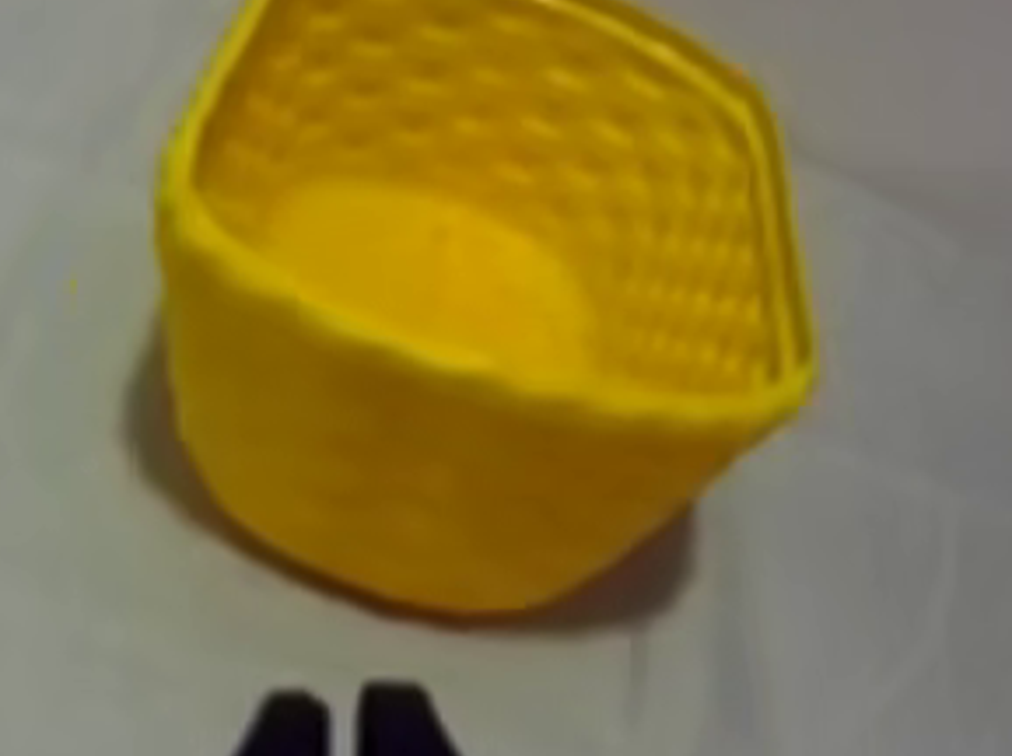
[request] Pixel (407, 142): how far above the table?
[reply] 27mm
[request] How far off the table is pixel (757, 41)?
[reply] 47mm
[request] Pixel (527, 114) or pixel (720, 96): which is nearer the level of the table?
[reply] pixel (527, 114)
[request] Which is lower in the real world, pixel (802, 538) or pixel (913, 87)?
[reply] pixel (802, 538)
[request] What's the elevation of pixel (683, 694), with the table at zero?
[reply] 0mm
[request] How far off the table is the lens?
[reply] 311mm
